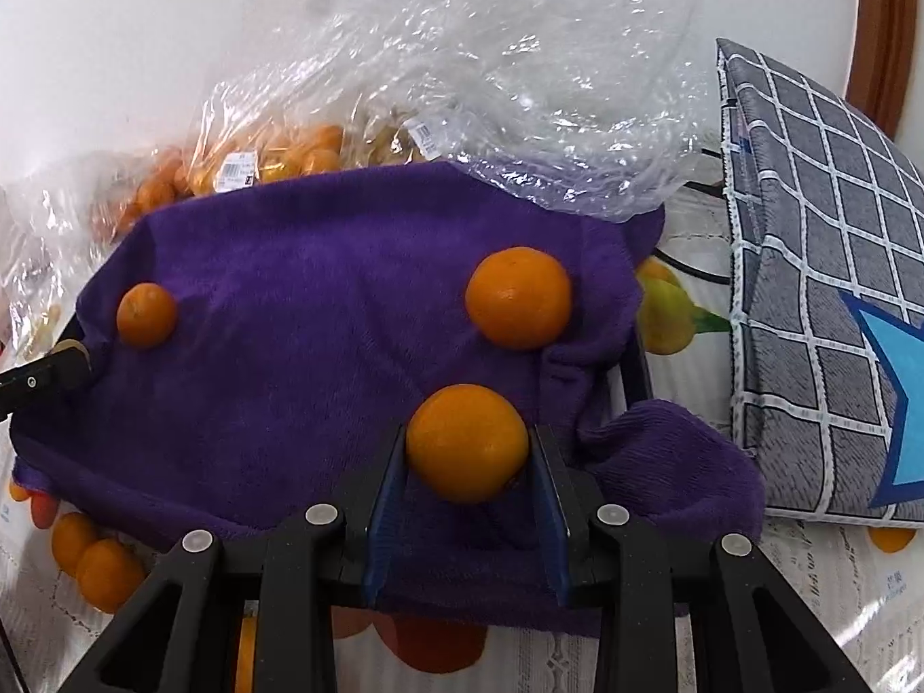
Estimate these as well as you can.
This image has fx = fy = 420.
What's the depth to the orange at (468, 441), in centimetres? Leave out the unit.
10.4
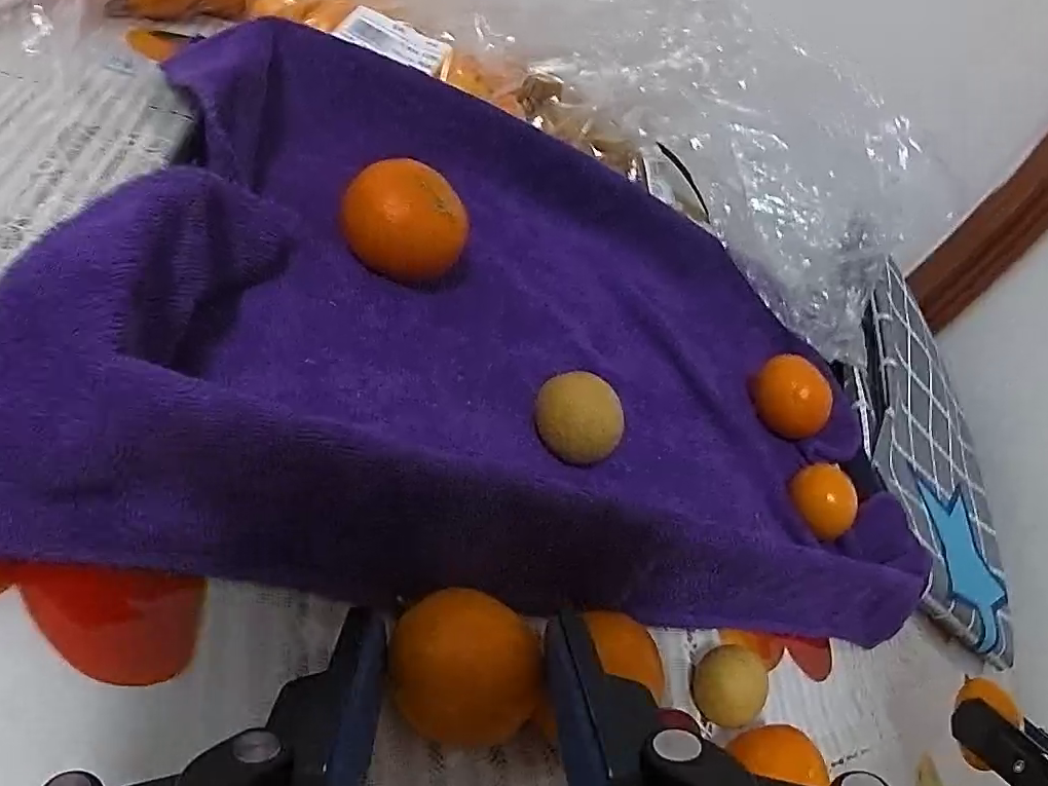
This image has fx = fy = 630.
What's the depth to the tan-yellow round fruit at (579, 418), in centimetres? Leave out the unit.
17.8
